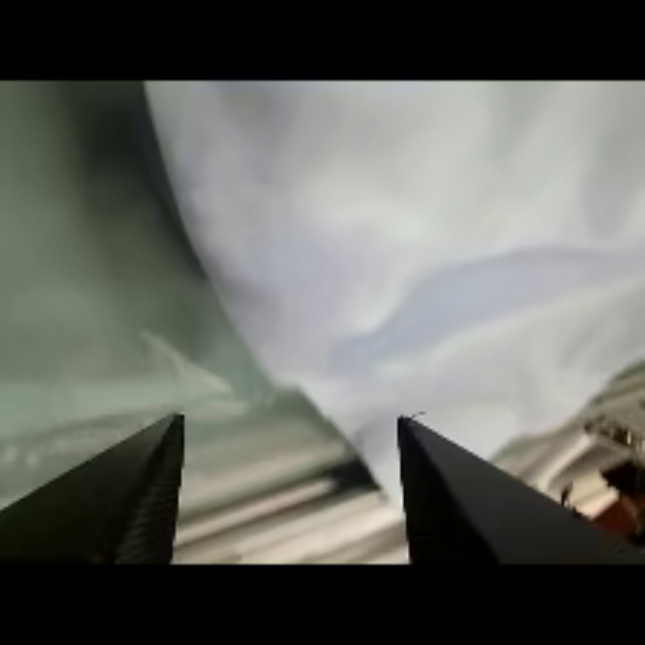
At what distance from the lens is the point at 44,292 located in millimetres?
138

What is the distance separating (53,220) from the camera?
125mm

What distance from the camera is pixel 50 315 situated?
144 mm

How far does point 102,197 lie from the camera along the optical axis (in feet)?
0.410

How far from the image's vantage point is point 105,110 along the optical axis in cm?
11.2

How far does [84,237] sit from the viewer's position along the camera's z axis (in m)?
0.131

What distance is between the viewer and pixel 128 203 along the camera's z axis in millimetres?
128

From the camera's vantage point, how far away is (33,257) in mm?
130
